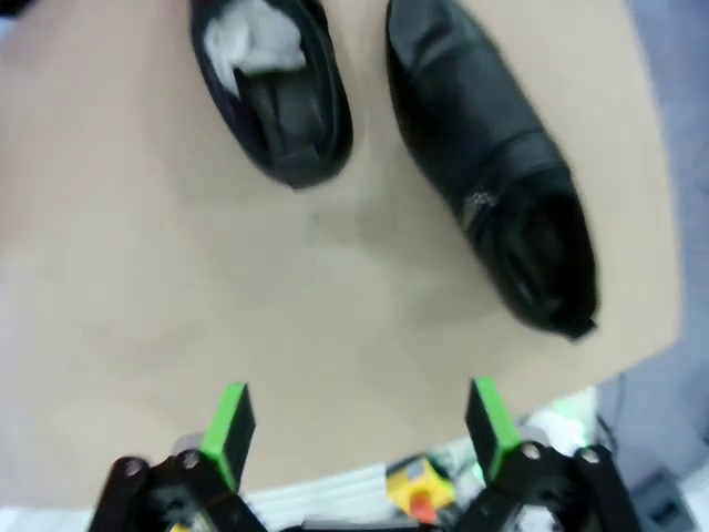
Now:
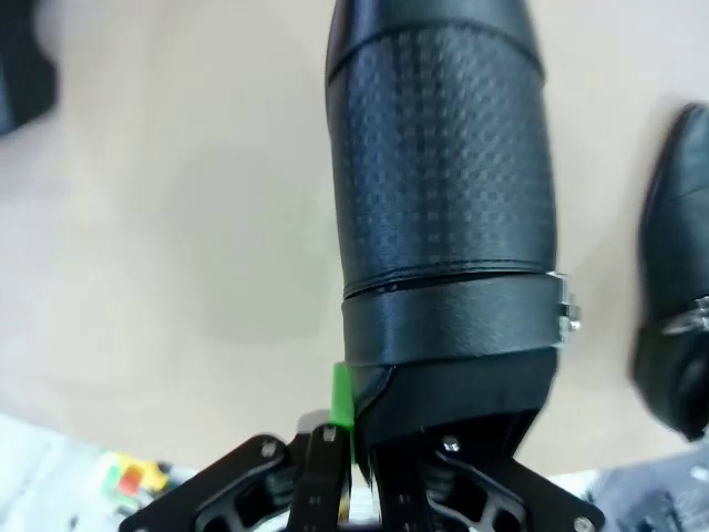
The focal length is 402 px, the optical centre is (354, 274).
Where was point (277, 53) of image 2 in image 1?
[70, 163]
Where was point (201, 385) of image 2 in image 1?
[134, 424]
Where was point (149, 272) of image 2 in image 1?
[66, 347]
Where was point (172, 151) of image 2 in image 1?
[44, 256]
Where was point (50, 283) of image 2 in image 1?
[19, 380]
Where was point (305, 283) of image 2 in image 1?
[152, 316]
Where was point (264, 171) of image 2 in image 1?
[94, 246]
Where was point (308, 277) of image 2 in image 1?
[152, 311]
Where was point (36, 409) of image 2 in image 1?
[54, 491]
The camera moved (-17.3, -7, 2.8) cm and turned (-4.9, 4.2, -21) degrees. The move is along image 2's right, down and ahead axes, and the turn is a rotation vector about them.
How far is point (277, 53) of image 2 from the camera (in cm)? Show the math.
Same point in image 1: (70, 163)
Lens distortion: too large to triangulate
Depth by eye: about 23.6 cm
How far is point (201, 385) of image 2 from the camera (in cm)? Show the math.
Same point in image 1: (134, 424)
Lens distortion: too large to triangulate
Depth by eye: about 34.7 cm
